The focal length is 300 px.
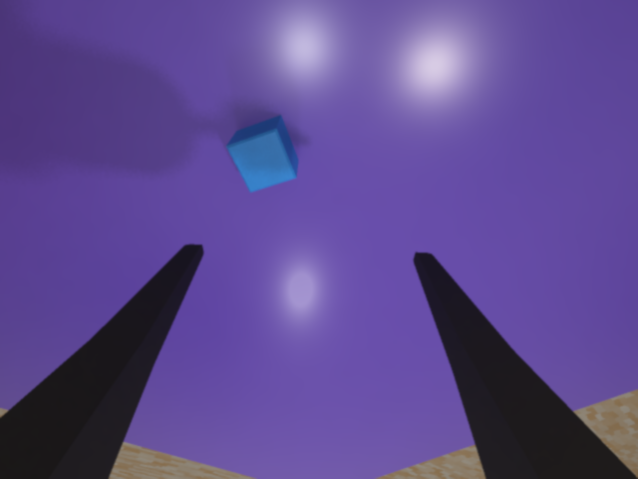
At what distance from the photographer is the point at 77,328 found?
346mm

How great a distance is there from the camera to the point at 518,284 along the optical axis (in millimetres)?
311

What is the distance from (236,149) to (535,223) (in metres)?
0.257

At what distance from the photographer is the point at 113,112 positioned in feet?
0.685

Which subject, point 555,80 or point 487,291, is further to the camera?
point 487,291

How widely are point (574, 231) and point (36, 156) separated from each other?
44.5 cm

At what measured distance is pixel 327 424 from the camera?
496 millimetres

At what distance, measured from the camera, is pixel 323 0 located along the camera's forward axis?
174 mm

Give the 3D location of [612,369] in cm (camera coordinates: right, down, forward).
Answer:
(39.4, 17.4, 40.7)

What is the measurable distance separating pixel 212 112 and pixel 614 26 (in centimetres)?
25.6

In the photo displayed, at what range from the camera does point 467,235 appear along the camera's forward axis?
27.3 centimetres

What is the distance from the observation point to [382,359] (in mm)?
388

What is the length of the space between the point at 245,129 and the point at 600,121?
0.823ft

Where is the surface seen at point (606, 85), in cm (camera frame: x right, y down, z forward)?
(19.1, -10.2, 20.2)

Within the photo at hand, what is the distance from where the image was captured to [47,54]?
189 millimetres

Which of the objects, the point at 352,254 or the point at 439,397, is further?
the point at 439,397

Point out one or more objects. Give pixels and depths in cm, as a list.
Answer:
- cube (264,154): 19.2 cm

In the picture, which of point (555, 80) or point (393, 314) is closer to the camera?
point (555, 80)
